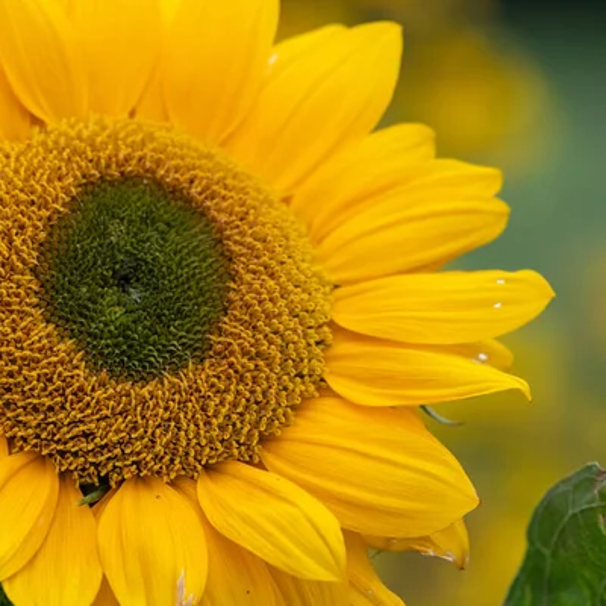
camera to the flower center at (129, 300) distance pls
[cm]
about 41.1 cm
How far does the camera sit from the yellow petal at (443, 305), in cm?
about 42.0 cm
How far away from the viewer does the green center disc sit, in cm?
about 41.3 cm
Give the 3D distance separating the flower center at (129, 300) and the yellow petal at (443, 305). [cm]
about 7.1 cm
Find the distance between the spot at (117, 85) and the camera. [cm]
about 42.6 cm
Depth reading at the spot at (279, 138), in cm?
about 43.7 cm
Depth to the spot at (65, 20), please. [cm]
about 41.8 cm
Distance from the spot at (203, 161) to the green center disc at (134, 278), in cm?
about 3.7 cm
